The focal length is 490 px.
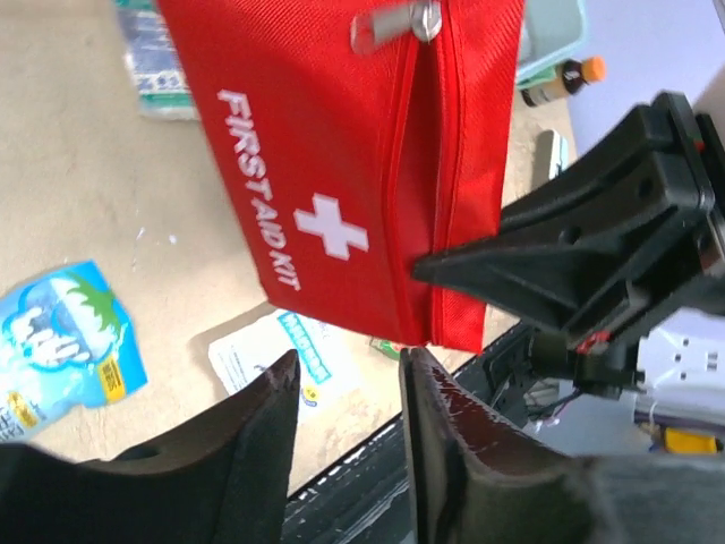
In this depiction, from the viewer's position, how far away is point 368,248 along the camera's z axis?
0.748 feet

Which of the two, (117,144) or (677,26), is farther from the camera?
(677,26)

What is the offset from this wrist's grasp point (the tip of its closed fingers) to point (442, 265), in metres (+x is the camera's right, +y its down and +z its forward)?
(0.038, -0.029, 0.077)

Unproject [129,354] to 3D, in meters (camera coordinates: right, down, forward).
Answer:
(-0.153, 0.054, 0.326)

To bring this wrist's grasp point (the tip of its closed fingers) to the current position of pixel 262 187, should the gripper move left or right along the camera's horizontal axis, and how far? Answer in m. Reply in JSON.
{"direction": "left", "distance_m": 0.046}

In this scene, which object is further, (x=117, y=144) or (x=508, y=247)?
(x=117, y=144)

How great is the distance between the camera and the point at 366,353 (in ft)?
1.53

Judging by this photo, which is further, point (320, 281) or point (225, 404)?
point (320, 281)

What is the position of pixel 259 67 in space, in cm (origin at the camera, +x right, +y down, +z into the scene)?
(-3.8, -7.6, 18.3)

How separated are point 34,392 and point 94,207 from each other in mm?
118

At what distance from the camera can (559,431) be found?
0.67 meters

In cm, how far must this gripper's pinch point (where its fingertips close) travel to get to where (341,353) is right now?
28.2

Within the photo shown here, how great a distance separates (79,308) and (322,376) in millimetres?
186

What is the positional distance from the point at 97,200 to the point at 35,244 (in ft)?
0.15

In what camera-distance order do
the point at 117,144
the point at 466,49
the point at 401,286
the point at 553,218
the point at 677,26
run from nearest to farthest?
the point at 466,49 < the point at 553,218 < the point at 401,286 < the point at 117,144 < the point at 677,26

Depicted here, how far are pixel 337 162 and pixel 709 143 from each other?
14.0 cm

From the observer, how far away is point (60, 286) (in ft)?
0.99

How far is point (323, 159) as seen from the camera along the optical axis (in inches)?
7.94

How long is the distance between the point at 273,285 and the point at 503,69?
0.17 metres

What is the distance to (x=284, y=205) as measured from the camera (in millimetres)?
231

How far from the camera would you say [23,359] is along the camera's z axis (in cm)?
28.3

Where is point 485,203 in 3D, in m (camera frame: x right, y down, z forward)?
(0.052, -0.029, 0.204)

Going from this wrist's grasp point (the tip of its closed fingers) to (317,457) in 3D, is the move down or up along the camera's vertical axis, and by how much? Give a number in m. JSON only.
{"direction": "down", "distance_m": 0.136}

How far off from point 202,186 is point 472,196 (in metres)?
0.24

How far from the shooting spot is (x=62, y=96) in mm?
315

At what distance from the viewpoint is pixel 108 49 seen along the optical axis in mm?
332

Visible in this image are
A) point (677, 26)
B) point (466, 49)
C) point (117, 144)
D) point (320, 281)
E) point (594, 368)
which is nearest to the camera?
point (466, 49)
